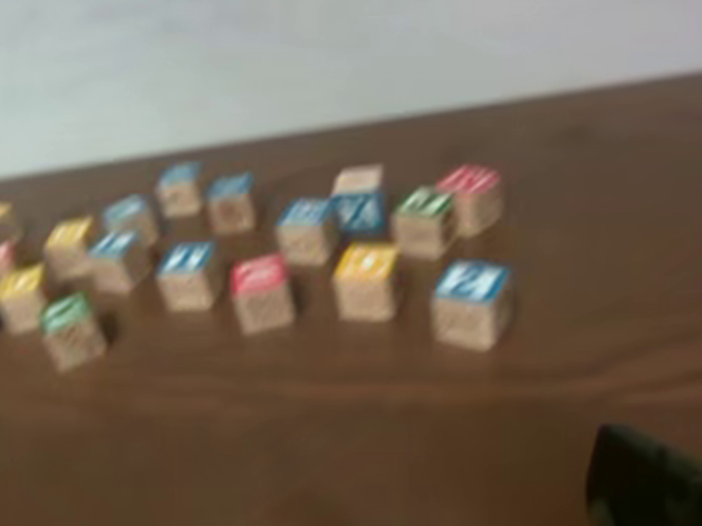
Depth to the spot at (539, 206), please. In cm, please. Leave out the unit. 45.1
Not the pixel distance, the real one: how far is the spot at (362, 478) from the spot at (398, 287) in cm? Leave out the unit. 12.5
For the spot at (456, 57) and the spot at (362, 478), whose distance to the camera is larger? spot at (456, 57)
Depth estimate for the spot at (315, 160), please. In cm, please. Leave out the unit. 56.1
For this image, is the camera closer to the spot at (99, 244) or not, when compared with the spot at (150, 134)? Yes.
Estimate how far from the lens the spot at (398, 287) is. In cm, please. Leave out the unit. 38.4
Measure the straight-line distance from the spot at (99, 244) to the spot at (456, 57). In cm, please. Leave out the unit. 33.9
